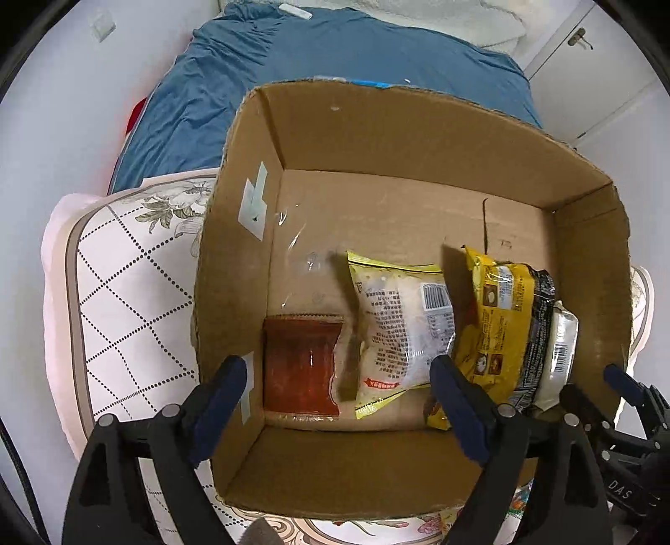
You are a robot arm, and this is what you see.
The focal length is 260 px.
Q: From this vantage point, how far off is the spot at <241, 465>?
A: 0.137 m.
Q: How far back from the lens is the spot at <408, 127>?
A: 0.152 m.
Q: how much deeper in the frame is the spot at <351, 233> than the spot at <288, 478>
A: 0.085 m.
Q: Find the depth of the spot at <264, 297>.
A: 0.201 m.
